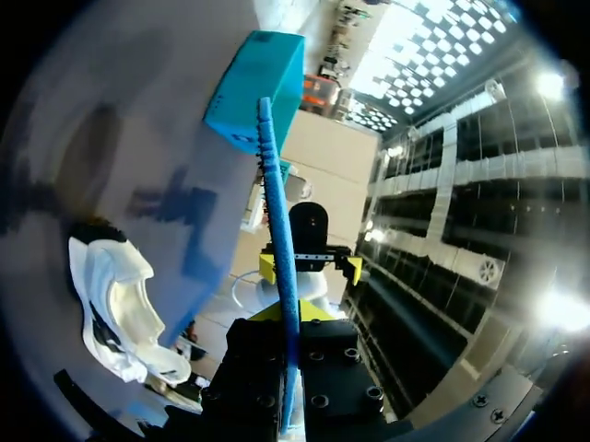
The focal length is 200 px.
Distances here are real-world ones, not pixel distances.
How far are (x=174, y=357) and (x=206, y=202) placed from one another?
0.431 meters

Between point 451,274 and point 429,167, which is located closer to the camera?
point 451,274

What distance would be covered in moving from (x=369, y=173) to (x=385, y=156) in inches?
199.80

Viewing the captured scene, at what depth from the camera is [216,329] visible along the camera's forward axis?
2293 millimetres

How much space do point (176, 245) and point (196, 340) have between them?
264.4cm

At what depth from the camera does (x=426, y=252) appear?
158.55 inches

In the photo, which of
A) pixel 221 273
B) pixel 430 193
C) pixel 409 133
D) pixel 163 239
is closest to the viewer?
pixel 163 239

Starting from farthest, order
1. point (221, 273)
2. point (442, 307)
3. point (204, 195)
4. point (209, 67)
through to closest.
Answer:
point (442, 307)
point (221, 273)
point (204, 195)
point (209, 67)

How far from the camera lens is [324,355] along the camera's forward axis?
6.3 cm

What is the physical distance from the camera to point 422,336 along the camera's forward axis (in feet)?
10.499

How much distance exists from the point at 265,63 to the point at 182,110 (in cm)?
21.7

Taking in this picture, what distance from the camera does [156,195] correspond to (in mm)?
291

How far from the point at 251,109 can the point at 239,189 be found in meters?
0.503

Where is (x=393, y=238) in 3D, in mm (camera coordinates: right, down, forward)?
(3108, 418, 5512)

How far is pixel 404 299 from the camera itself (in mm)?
4305

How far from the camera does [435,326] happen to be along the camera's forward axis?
3016 mm

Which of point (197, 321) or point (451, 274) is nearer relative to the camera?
point (197, 321)

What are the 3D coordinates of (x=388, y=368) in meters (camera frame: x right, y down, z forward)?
(2.523, 3.801, 3.665)

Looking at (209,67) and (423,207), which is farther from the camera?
(423,207)

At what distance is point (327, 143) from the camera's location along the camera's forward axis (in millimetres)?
2428

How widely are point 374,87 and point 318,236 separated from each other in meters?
6.945

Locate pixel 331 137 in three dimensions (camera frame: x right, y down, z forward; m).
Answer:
(0.518, -1.197, 2.430)

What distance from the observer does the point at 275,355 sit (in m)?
0.065
